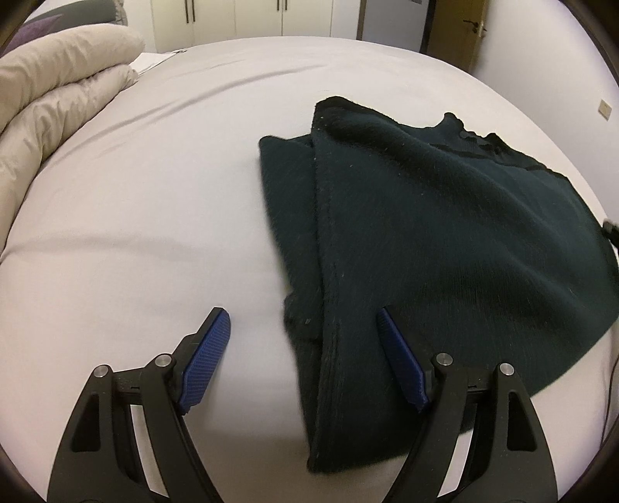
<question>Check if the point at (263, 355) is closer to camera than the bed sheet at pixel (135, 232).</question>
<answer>Yes</answer>
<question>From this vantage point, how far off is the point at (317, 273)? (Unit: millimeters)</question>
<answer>About 124 mm.</answer>
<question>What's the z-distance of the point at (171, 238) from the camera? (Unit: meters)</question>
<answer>Maybe 0.141 m.</answer>
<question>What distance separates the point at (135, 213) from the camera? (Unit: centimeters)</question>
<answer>15.4 cm from the camera.</answer>
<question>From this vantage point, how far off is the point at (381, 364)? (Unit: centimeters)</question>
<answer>9.7 cm, roughly.</answer>
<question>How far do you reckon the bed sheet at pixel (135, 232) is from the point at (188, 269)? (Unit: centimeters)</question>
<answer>roughly 6.1 cm</answer>
